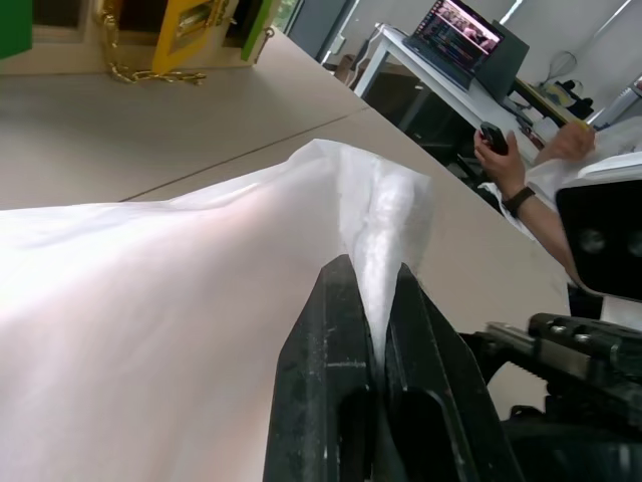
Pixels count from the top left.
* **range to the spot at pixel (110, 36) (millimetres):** 296
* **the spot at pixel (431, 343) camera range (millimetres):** 63
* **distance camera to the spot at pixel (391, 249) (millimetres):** 75
